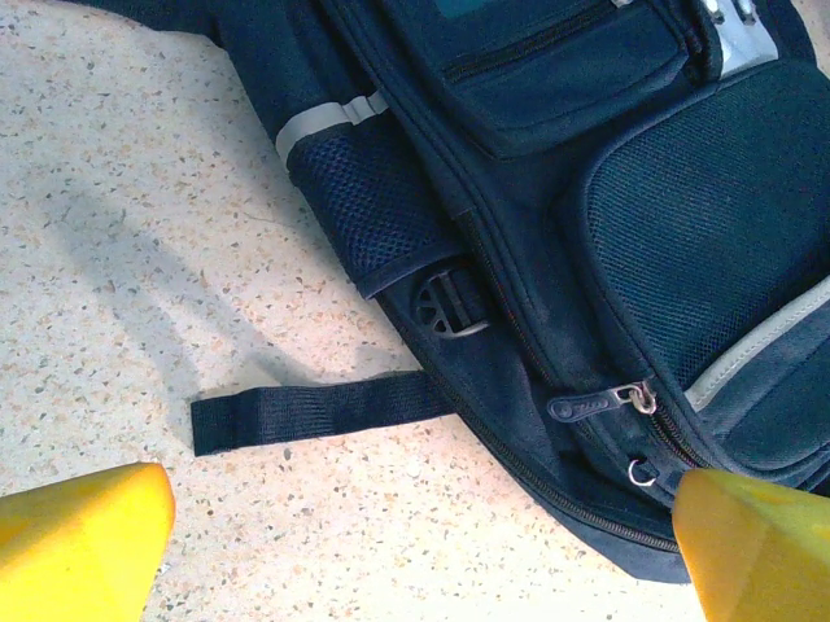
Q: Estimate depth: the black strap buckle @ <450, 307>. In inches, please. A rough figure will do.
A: 9 inches
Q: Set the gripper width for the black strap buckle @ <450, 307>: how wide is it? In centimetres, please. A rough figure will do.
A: 3 centimetres
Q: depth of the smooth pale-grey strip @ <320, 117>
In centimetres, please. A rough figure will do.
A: 22 centimetres
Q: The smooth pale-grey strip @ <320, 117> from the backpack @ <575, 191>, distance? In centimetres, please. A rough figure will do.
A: 11 centimetres
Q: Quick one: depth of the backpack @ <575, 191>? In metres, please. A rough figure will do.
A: 0.20 metres
